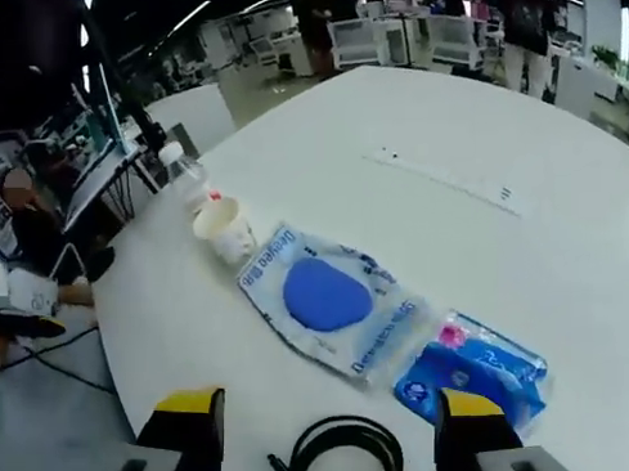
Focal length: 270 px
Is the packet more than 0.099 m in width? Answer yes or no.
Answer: Yes
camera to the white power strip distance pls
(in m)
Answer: The white power strip has a depth from the camera of 0.380 m.
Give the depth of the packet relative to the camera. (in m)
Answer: From where the picture was taken, the packet is about 0.294 m away.
